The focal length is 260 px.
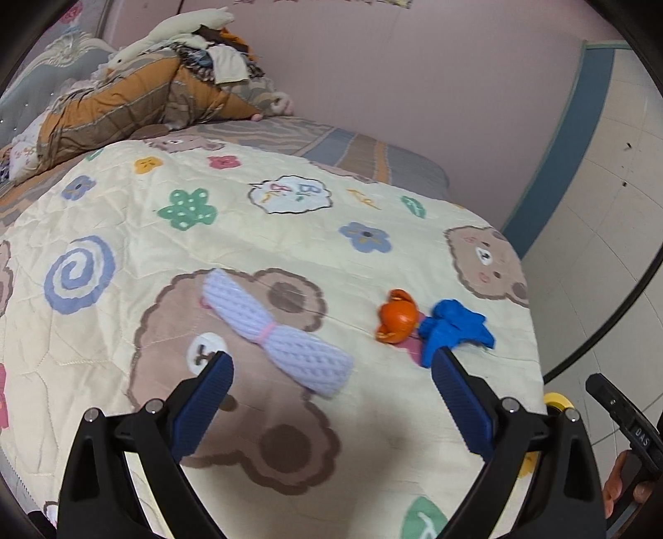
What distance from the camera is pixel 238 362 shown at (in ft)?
0.654

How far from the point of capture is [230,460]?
0.133 metres

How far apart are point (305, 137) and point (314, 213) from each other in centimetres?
81.4

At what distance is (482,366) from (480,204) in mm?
1601

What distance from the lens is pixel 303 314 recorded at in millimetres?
262

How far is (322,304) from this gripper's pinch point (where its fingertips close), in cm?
14.8

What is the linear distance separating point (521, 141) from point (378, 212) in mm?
1483

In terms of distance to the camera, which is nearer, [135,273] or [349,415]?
[349,415]

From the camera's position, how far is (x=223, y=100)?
876 millimetres

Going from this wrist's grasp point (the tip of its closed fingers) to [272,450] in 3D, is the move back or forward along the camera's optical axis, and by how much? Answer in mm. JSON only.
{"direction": "forward", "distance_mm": 19}

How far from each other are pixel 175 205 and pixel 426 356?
0.395 meters

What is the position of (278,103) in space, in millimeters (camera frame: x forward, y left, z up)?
(1218, 317, 1055)

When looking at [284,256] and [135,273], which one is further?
[284,256]

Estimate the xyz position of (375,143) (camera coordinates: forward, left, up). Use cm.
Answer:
(128.3, -24.9, 78.6)

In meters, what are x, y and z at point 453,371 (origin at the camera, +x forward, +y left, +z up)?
(0.087, -0.047, -0.035)

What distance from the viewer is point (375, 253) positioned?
35.7 centimetres

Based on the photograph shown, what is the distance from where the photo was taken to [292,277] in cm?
29.5

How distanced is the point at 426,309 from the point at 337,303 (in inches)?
4.93

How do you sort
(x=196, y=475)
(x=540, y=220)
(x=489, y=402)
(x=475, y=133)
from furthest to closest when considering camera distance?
(x=475, y=133) → (x=540, y=220) → (x=196, y=475) → (x=489, y=402)

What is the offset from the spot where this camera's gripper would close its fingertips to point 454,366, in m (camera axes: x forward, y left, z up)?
(-0.041, -0.049, 0.001)

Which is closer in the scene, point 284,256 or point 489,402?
point 489,402

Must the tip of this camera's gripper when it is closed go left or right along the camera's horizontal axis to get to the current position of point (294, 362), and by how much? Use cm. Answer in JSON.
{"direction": "left", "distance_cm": 2.8}

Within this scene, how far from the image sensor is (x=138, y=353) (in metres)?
0.174

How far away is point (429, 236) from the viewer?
17.19 inches

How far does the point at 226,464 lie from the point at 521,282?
0.501 metres

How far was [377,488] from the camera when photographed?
5.75 inches

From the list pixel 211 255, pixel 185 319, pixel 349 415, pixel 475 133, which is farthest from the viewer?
pixel 475 133
